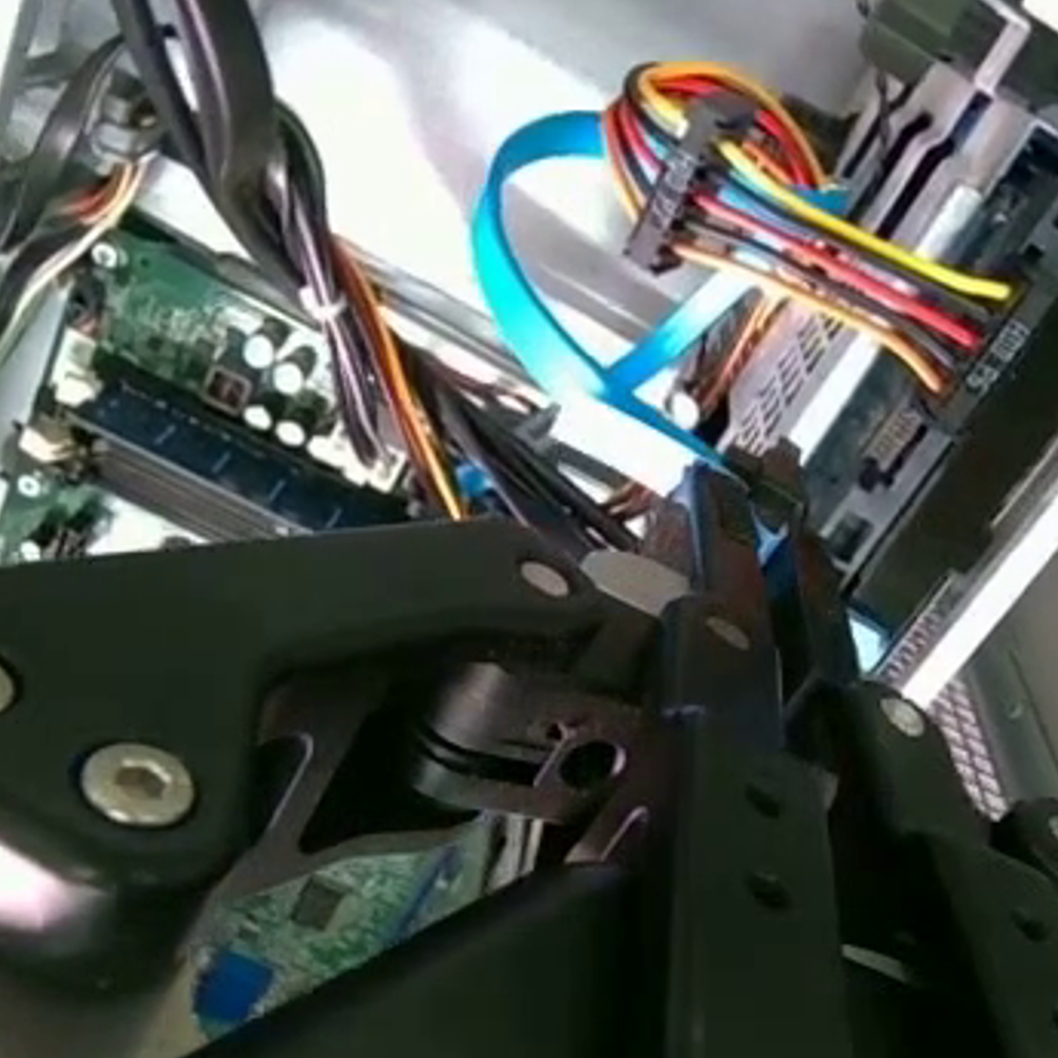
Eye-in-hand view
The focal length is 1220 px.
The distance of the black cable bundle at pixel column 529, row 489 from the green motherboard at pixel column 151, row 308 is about 119 millimetres.
